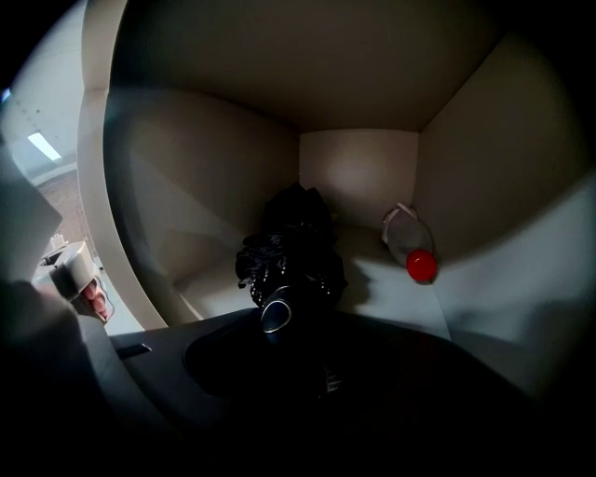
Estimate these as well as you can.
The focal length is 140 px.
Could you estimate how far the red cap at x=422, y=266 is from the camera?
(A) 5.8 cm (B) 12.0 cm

(B) 12.0 cm

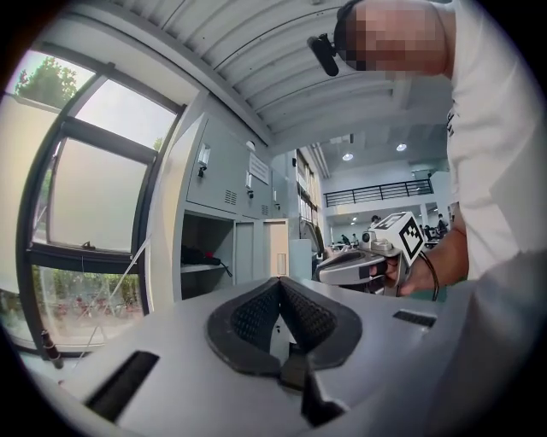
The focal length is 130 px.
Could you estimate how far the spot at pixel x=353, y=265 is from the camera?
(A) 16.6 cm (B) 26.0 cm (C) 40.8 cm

(A) 16.6 cm

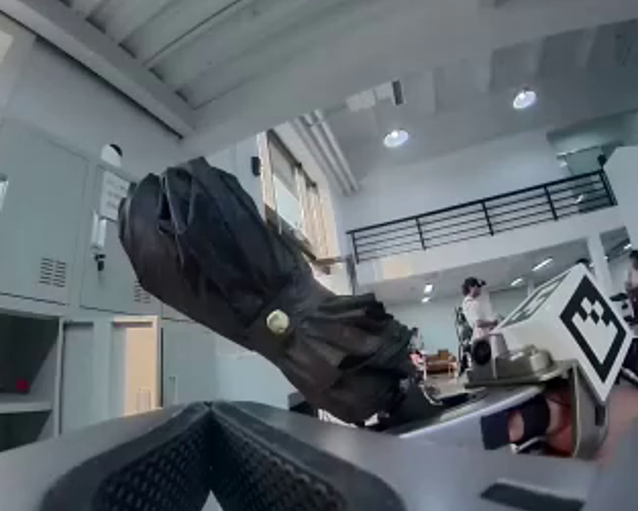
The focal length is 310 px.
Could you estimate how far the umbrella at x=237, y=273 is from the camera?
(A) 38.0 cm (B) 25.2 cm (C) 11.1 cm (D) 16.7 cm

(D) 16.7 cm

